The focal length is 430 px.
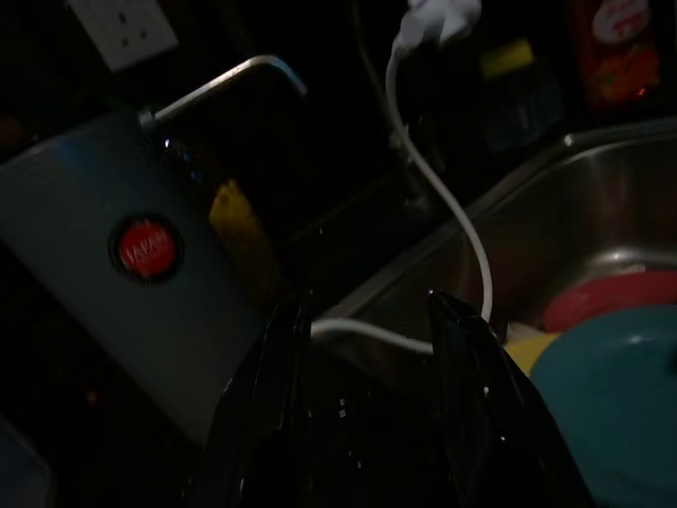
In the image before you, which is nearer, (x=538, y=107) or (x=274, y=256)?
(x=274, y=256)

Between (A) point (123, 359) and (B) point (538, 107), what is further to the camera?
(B) point (538, 107)

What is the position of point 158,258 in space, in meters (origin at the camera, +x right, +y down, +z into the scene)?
(-0.124, 0.001, 0.285)

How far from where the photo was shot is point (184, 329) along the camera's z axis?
0.303 meters

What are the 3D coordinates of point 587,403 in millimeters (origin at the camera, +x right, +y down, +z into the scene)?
(227, 135, 387)

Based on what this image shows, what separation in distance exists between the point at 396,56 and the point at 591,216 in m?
0.416

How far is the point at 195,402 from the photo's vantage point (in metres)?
0.320

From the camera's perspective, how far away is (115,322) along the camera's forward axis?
0.285m

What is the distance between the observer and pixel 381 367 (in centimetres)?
45.9

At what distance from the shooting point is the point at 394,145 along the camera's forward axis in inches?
22.48

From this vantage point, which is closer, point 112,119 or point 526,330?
point 112,119

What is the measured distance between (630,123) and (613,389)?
0.402 meters

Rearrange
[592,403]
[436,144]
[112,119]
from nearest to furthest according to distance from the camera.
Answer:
1. [112,119]
2. [592,403]
3. [436,144]

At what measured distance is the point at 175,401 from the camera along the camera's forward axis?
31.9cm

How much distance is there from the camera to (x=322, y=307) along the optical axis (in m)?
0.485

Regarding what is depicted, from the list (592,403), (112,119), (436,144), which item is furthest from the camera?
(436,144)

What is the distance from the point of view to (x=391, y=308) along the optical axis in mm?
494

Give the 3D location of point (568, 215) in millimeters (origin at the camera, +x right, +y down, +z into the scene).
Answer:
(342, -63, 631)

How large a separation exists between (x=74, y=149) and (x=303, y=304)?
232mm

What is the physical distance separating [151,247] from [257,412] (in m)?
0.245

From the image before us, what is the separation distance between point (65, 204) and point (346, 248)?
362mm

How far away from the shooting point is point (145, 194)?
0.917 feet

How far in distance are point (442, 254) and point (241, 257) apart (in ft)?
0.814
